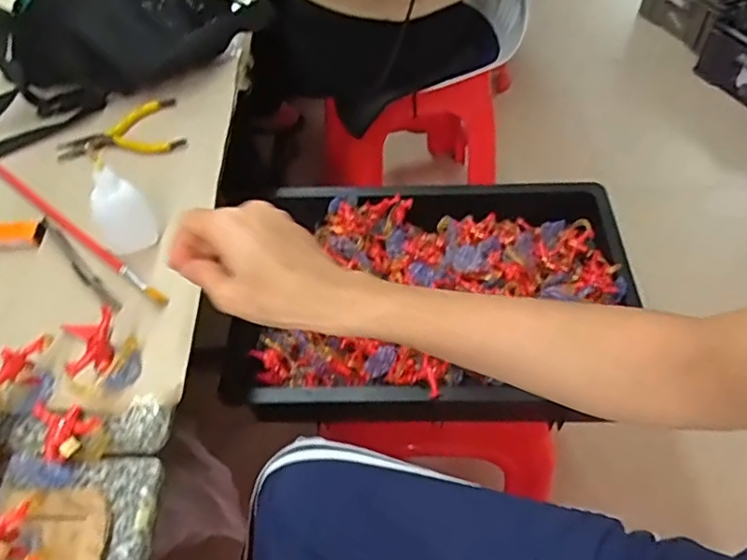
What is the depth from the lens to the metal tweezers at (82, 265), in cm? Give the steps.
Edge pixels: (42, 221), (117, 311)
True size parallel to the image plane: about 9.9 cm
Size in pixels = sqrt((117 - 42)^2 + (311 - 221)^2) = 117 px
Focal length: about 600 px
Distance = focal length * true size / size in pixels = 600 * 9.9 / 117 = 50.8 cm
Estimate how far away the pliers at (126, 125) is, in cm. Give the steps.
Edge pixels: (57, 155), (187, 140)
True size parallel to the image plane: about 13.1 cm
Size in pixels = sqrt((187 - 57)^2 + (155 - 140)^2) = 131 px
Distance = focal length * true size / size in pixels = 600 * 13.1 / 131 = 60.0 cm
